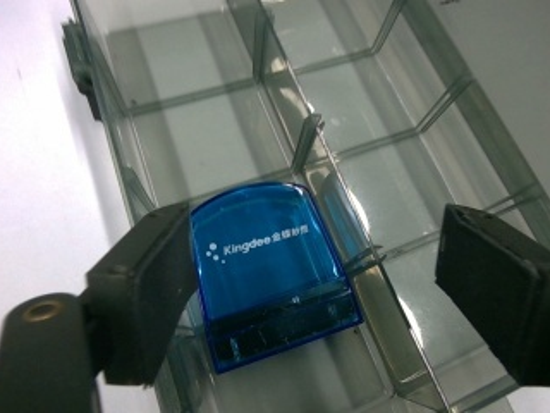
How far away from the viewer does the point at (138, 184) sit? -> 4.4 inches
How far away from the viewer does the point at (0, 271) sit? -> 5.5 inches
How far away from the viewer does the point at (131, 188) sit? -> 3.9 inches
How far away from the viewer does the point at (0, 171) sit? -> 6.0 inches
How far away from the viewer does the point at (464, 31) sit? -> 7.8 inches
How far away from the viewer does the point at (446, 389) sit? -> 5.5 inches
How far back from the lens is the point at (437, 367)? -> 5.6 inches
